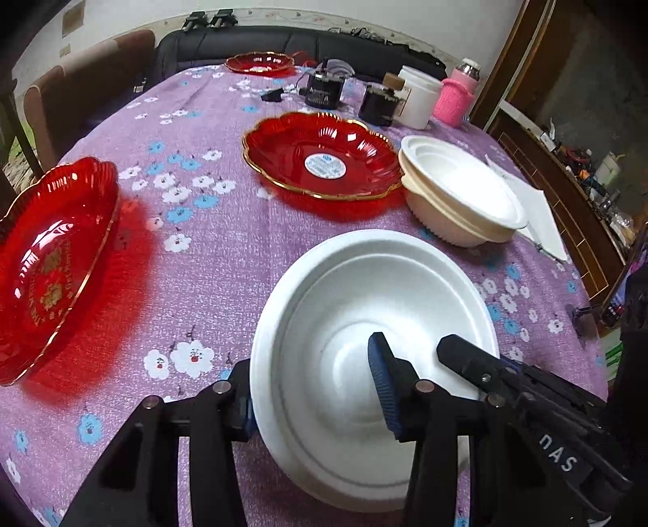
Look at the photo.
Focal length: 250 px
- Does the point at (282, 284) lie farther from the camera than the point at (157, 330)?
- No
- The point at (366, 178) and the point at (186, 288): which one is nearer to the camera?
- The point at (186, 288)
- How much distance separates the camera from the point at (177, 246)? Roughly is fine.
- Approx. 6 inches
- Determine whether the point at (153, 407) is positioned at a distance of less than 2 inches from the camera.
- No
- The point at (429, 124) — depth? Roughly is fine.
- Approx. 17 inches
